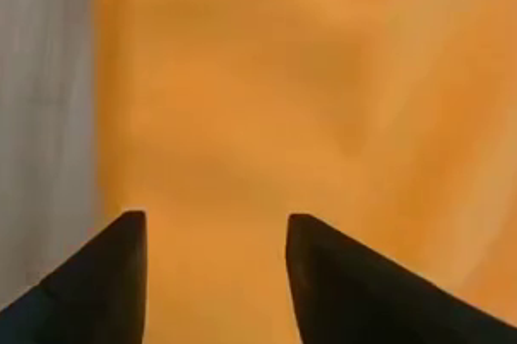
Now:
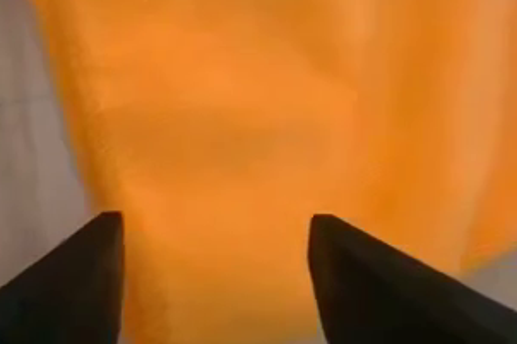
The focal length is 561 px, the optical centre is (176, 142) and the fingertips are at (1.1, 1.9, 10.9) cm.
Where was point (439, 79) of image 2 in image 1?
[452, 179]
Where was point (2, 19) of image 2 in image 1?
[63, 21]
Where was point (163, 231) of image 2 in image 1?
[157, 253]
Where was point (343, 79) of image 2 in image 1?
[360, 157]
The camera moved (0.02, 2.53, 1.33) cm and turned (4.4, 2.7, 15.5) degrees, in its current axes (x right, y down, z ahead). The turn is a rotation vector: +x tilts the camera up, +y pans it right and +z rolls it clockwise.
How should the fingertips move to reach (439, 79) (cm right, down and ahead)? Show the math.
Same point in image 1: (452, 179)
Lens distortion: small
Corrected for the turn = (452, 179) rotated by (-4.4, -2.7, -15.5) degrees = (426, 150)
Disparity in y = 150 − 79 = 71 px
Pixels from centre = 150 − 142 = 8 px
Depth = (focal length × move down − pixels from centre × move ahead) ÷ disparity = (561 × 2.53 − 8 × 1.33) ÷ 71 = (1419.33 − 10.64) ÷ 71 = 1408.69 ÷ 71 = 19.8 cm
Right of the camera = (x − centre x) × depth ÷ focal length = (439 − 176) × 19.8 ÷ 561 = 9.3 cm
Down from the camera = (y − centre y) × depth ÷ focal length = (79 − 142) × 19.8 ÷ 561 = -2.2 cm
From the fingertips = (right, down, depth) − fingertips = (9.3, -2.2, 19.8) − (1.1, 1.9, 10.9) = (8.2, -4.1, 8.9) cm
Would the fingertips close on that exact spot? no
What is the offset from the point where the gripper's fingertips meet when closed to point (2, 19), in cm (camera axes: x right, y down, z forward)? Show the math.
Same point in image 1: (63, 21)
Lens distortion: small
Corrected for the turn = (63, 21) rotated by (-4.4, -2.7, -15.5) degrees = (14, 102)
Disparity in y = 102 − 19 = 83 px
Pixels from centre = 102 − 142 = -40 px
Depth = (focal length × move down − pixels from centre × move ahead) ÷ disparity = (561 × 2.53 − (-40) × 1.33) ÷ 83 = (1419.33 − (-53.2)) ÷ 83 = 1472.53 ÷ 83 = 17.7 cm
Right of the camera = (x − centre x) × depth ÷ focal length = (2 − 176) × 17.7 ÷ 561 = -5.5 cm
Down from the camera = (y − centre y) × depth ÷ focal length = (19 − 142) × 17.7 ÷ 561 = -3.9 cm
From the fingertips = (right, down, depth) − fingertips = (-5.5, -3.9, 17.7) − (1.1, 1.9, 10.9) = (-6.6, -5.8, 6.8) cm
Would the fingertips close on that exact spot? no
